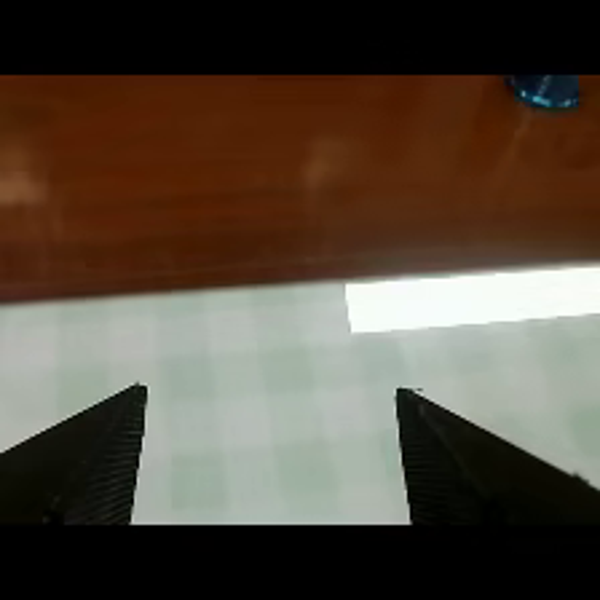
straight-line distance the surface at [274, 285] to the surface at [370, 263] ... 8.7 centimetres
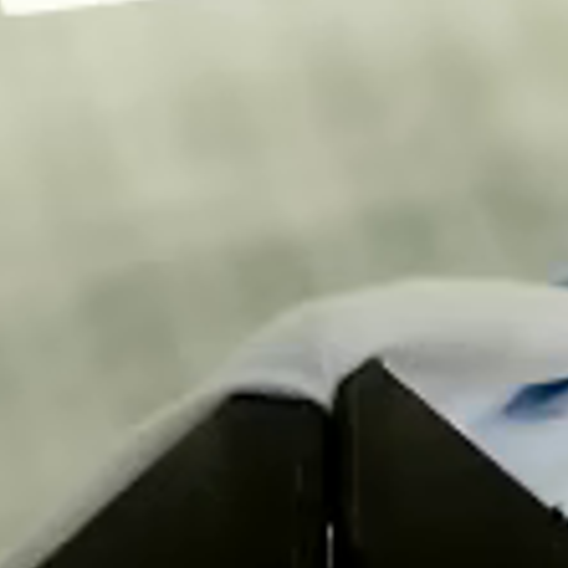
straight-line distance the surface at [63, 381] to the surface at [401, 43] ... 25.8 centimetres
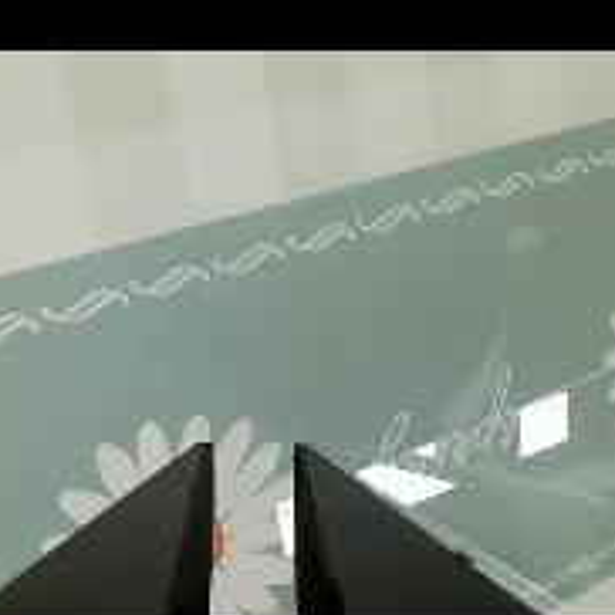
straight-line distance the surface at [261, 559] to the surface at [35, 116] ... 20.8 centimetres
